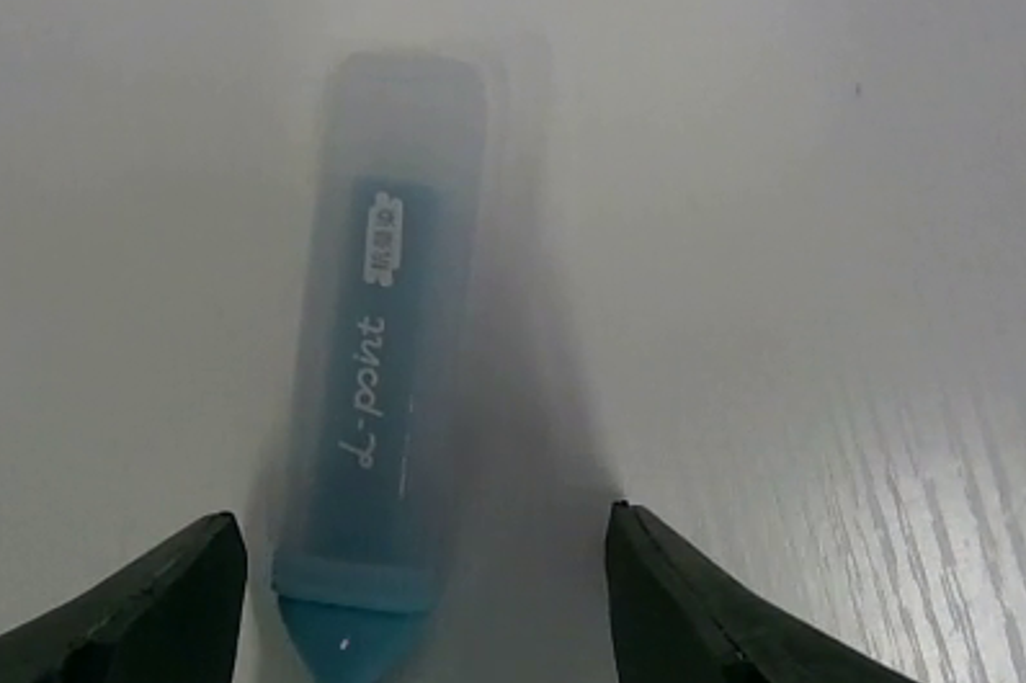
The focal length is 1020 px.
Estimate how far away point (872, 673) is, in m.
0.09
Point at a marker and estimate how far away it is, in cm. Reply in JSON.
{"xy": [364, 521], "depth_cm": 14.6}
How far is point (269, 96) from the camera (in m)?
0.16
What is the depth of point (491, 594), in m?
0.15
